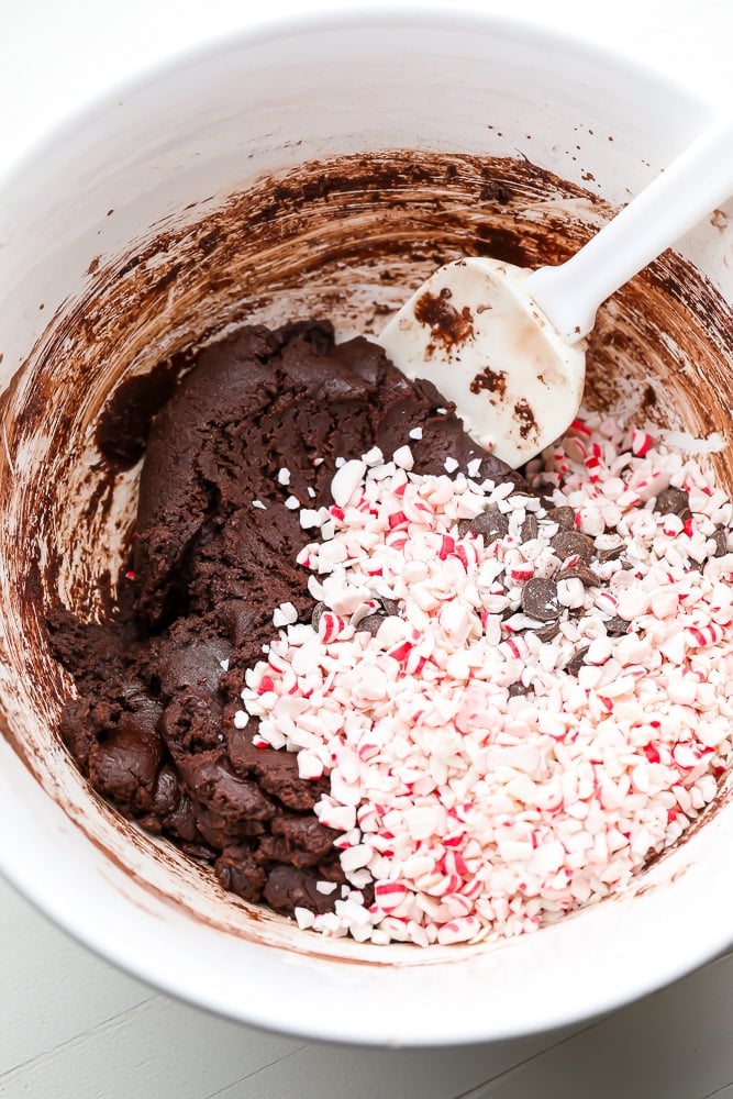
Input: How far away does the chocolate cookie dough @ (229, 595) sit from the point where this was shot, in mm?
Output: Roughly 383 millimeters.
